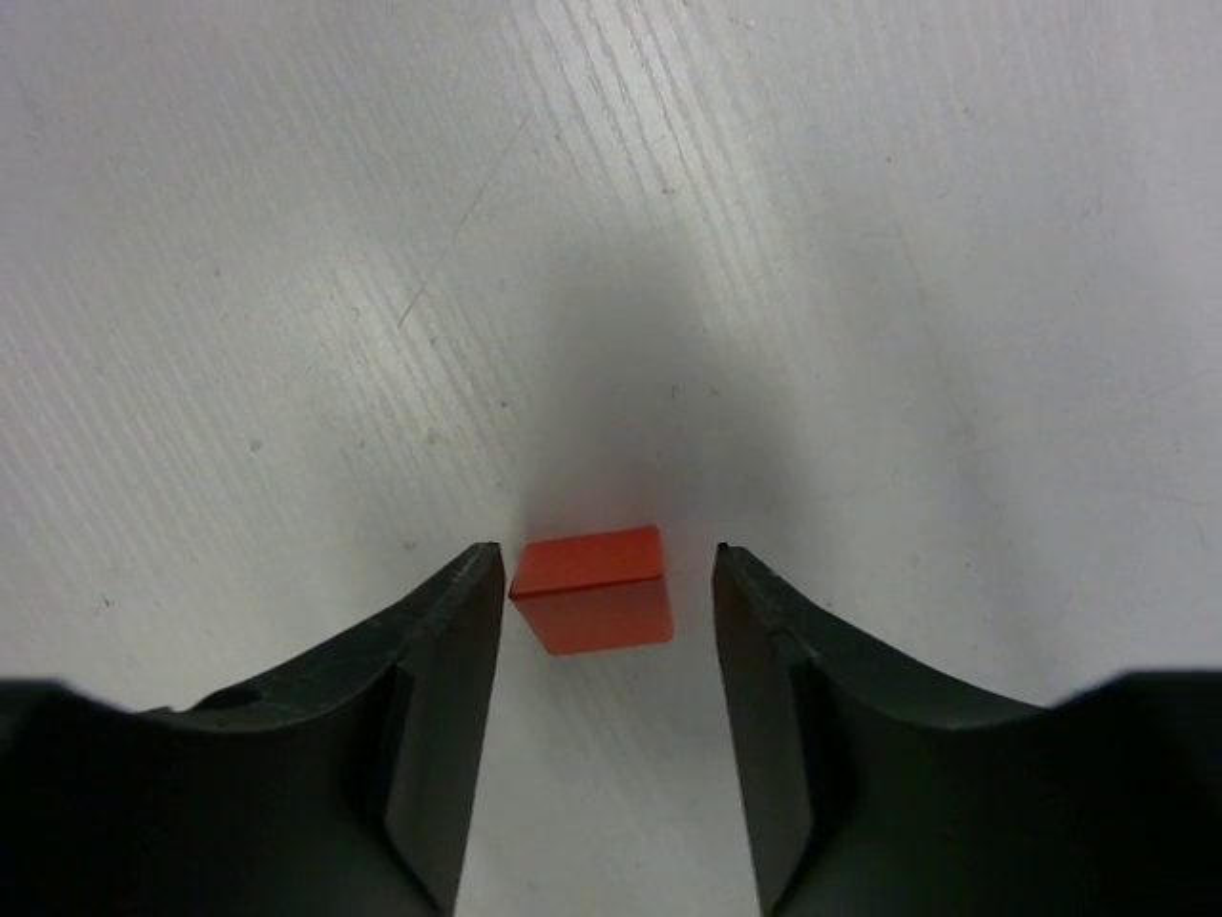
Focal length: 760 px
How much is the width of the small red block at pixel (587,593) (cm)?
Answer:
That'd be about 2.9 cm.
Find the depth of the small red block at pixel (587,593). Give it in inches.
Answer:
Roughly 5.7 in from the viewpoint.
